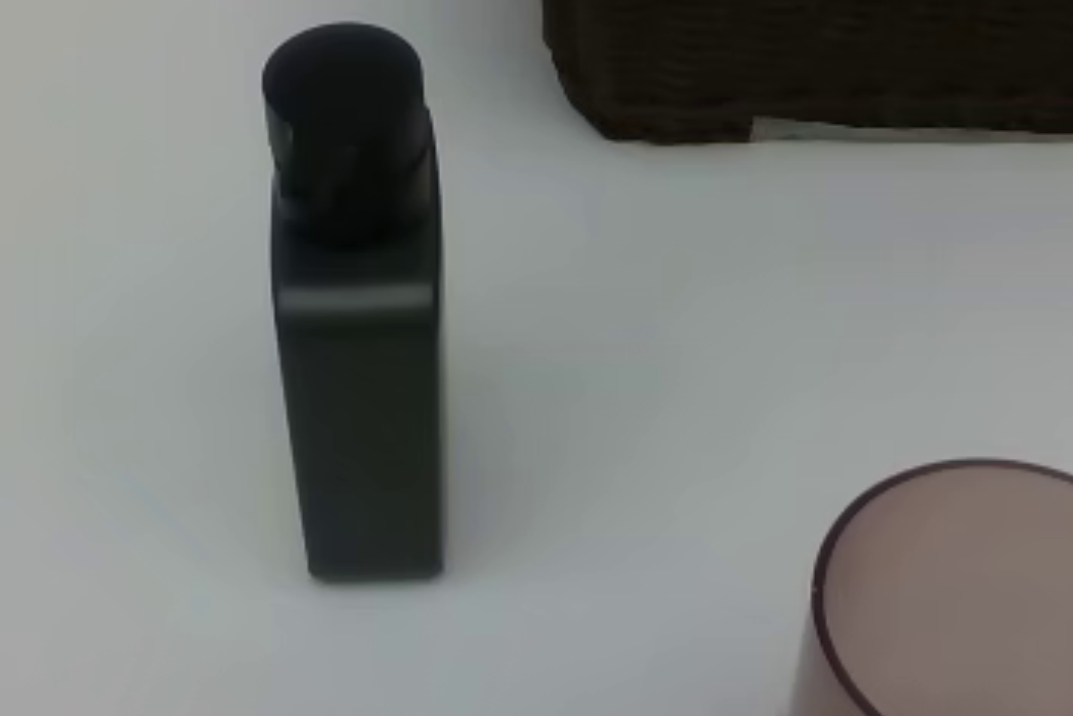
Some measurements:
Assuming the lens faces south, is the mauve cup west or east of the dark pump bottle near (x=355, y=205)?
west
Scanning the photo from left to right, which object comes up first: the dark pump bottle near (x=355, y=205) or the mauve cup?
the dark pump bottle
